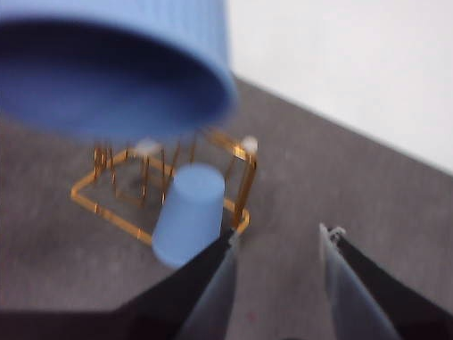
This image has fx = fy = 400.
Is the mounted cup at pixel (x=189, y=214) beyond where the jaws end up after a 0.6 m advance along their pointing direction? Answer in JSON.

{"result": false}

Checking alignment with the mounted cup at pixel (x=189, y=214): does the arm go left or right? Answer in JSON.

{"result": "left"}

